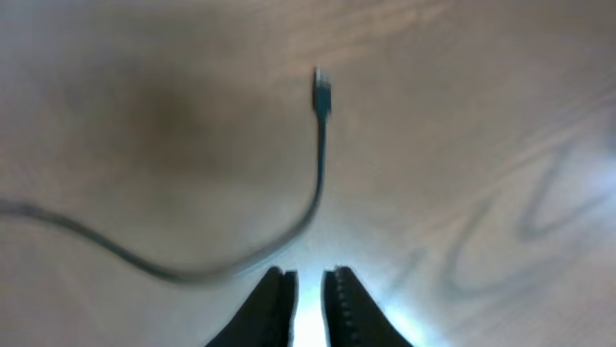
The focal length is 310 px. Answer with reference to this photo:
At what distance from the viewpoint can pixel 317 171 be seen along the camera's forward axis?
0.874 ft

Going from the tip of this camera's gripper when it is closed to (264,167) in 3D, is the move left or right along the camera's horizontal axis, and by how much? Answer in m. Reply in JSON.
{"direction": "left", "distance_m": 0.037}

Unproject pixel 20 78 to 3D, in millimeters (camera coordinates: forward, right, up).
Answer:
(235, -220, 72)

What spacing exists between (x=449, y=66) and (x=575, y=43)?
16.1cm

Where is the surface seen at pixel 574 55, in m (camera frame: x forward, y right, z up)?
(0.335, 0.286, 0.128)

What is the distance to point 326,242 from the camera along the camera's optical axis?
260 mm

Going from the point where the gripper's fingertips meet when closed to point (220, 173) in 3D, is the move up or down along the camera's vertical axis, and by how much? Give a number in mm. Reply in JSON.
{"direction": "up", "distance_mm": 34}

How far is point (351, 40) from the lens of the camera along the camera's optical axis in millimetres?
289

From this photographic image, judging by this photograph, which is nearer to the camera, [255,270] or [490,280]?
[255,270]

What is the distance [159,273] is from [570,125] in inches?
16.26

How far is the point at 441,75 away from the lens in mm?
302

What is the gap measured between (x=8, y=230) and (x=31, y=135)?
2.77 inches

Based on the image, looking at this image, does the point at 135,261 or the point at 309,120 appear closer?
the point at 135,261

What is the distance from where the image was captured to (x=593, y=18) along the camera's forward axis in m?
0.347

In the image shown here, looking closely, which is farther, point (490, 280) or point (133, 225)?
point (490, 280)

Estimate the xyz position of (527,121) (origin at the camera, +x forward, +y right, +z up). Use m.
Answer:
(0.313, 0.220, 0.052)

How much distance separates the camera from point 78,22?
24.8 cm

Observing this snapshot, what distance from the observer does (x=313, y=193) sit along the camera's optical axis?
0.263 m

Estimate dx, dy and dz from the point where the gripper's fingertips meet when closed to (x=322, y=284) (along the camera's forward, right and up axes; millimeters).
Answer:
(158, 11, -56)

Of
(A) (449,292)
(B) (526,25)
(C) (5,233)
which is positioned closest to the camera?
(C) (5,233)

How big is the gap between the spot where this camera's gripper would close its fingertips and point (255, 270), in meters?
0.163

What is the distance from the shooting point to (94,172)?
0.772 ft

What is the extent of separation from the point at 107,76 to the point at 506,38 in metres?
0.379

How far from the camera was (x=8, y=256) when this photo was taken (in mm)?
218

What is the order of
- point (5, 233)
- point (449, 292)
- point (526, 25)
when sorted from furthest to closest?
point (526, 25) → point (449, 292) → point (5, 233)

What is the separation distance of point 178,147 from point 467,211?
10.18 inches

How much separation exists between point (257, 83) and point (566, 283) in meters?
0.344
